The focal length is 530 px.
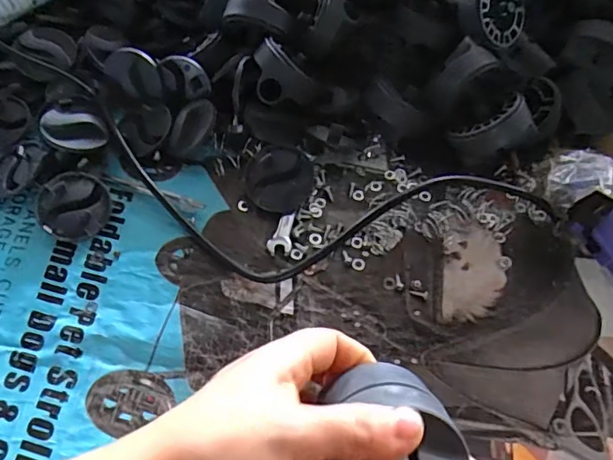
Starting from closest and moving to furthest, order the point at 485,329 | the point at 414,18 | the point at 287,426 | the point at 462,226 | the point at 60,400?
the point at 287,426, the point at 60,400, the point at 485,329, the point at 462,226, the point at 414,18

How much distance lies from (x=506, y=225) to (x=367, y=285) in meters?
0.129

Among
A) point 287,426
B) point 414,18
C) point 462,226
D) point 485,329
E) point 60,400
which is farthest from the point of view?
point 414,18

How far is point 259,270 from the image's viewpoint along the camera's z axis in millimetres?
409

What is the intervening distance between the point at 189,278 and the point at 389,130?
0.721 ft

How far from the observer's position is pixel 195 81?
18.54 inches

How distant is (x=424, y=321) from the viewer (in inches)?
15.61

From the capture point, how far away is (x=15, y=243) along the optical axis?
412 mm

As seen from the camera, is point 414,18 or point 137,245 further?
point 414,18

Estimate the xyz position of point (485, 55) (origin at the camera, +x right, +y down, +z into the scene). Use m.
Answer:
(0.149, -0.146, 0.451)

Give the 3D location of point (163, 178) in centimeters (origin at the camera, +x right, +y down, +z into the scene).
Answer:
(-12.3, -4.4, 44.8)

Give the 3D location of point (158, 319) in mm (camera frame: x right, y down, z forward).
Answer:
(-108, 66, 382)

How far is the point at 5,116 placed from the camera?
0.463 m

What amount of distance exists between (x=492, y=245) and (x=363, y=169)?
0.125m

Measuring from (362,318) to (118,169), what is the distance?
0.243 metres

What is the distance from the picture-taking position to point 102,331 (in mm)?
375

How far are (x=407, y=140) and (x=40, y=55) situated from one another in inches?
13.82

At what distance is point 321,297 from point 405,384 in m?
0.150

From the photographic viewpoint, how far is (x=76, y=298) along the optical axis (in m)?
0.389

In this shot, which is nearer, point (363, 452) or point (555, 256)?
point (363, 452)

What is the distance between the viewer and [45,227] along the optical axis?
40.8 cm

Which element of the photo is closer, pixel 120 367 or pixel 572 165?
pixel 120 367

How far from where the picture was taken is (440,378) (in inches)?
14.79
